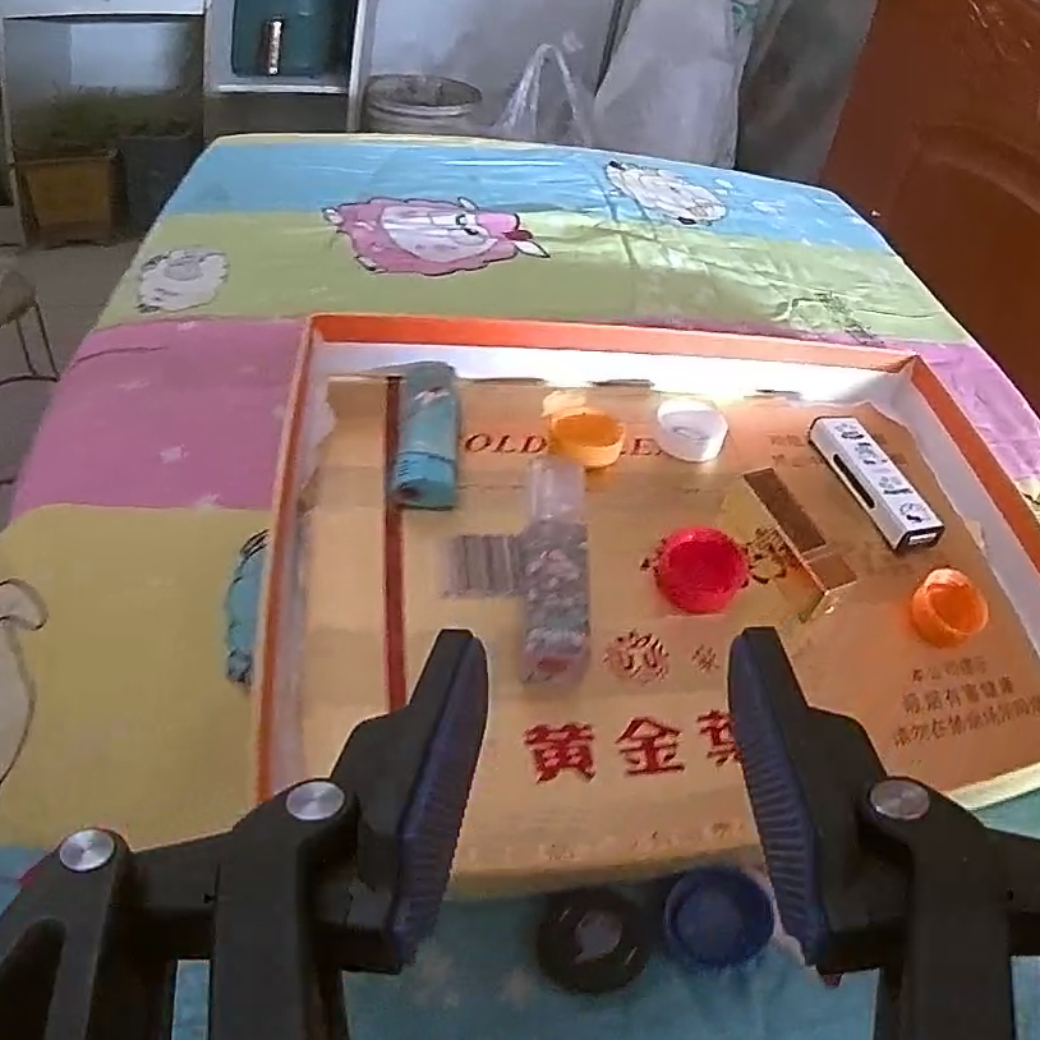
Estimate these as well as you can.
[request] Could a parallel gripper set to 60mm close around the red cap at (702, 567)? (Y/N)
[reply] Y
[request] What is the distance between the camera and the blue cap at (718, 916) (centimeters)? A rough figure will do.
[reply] 18cm
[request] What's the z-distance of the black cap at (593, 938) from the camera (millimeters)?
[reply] 171mm
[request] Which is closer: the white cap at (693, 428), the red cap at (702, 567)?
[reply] The red cap
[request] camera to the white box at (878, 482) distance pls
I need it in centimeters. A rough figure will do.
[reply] 33cm
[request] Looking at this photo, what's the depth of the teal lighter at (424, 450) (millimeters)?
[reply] 280mm
